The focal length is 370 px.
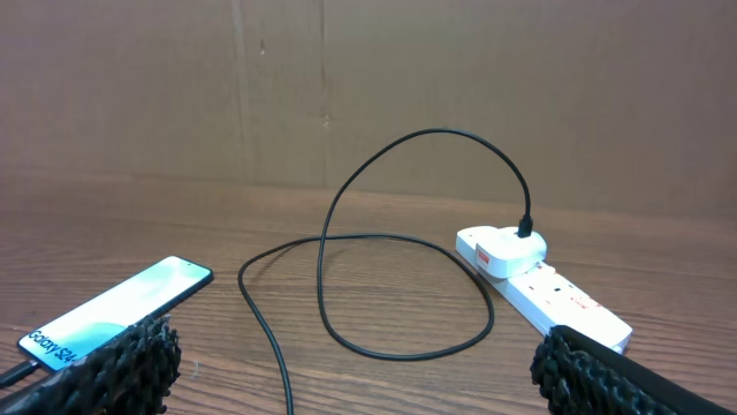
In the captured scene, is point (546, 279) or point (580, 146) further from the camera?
point (580, 146)

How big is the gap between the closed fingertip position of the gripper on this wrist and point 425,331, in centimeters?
27.4

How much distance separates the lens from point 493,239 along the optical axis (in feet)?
1.291

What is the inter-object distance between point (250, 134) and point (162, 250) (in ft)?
0.833

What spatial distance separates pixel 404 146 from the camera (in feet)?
1.987

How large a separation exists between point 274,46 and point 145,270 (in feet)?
1.225

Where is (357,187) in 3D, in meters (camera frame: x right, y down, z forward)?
(-0.013, -0.032, 0.646)

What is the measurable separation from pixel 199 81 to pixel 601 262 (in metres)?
0.651

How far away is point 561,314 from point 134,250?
0.491 metres

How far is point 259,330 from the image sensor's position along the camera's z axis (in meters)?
0.349

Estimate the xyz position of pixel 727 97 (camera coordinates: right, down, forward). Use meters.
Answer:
(0.492, -0.147, 0.504)

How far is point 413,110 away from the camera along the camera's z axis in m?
0.581

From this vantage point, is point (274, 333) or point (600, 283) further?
point (600, 283)

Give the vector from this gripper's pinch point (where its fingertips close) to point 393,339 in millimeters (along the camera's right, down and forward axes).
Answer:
(26, 87, 246)

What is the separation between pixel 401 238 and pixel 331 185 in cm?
20.2

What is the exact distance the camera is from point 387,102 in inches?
22.95

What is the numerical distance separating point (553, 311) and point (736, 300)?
0.749 feet

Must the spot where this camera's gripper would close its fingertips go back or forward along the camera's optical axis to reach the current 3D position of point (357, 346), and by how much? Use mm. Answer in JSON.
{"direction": "forward", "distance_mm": 234}

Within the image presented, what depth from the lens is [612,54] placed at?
0.507 m

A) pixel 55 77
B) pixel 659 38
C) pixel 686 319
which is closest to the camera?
pixel 686 319

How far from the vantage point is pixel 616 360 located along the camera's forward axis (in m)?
0.073

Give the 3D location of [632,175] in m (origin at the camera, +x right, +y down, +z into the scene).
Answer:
(0.407, -0.046, 0.563)

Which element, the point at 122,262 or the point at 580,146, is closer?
the point at 122,262

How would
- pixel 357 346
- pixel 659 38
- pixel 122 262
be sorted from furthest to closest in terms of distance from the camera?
pixel 659 38, pixel 122 262, pixel 357 346

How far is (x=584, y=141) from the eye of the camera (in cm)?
55.6

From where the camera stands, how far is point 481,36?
0.526 m

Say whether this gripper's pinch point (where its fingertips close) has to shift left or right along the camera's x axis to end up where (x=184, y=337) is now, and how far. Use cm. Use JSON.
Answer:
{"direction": "left", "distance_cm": 16.5}
